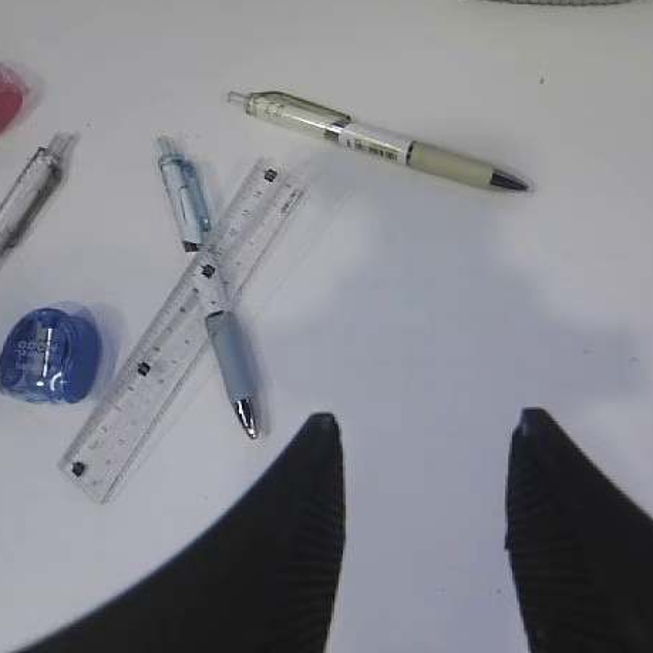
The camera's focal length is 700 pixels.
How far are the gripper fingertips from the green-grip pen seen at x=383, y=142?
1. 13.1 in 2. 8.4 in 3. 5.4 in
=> 2. 8.4 in
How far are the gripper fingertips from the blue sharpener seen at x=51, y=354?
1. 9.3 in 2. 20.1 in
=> 1. 9.3 in
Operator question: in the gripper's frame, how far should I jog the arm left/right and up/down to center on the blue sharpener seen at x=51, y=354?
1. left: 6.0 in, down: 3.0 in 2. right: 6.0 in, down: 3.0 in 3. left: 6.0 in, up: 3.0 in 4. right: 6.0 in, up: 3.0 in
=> 1. left: 6.0 in, down: 3.0 in
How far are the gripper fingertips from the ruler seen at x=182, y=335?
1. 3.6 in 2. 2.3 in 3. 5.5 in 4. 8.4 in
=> 4. 8.4 in
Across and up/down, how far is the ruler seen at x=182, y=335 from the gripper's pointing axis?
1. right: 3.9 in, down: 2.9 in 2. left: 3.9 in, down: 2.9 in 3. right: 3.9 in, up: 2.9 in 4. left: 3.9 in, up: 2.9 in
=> 2. left: 3.9 in, down: 2.9 in
